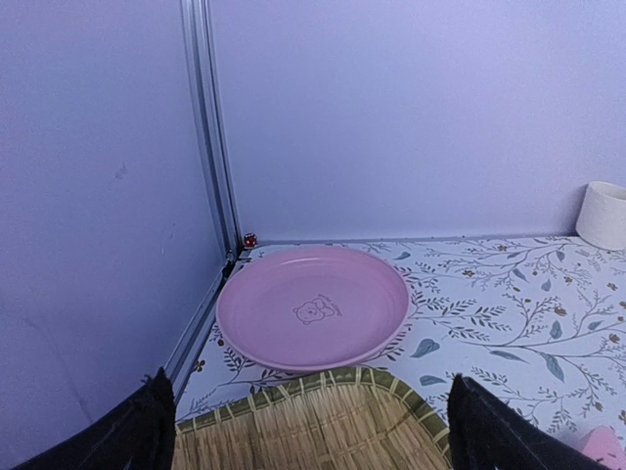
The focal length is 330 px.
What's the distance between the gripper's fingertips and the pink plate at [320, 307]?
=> 25.8 cm
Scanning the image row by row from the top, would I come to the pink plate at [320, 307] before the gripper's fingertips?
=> yes
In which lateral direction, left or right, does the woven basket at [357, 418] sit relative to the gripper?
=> right
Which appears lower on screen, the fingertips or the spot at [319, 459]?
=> the spot at [319, 459]
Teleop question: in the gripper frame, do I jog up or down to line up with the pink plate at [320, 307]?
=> down
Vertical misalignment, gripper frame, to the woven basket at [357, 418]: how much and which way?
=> 12.7 cm down
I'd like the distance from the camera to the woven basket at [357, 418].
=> 21.3 cm
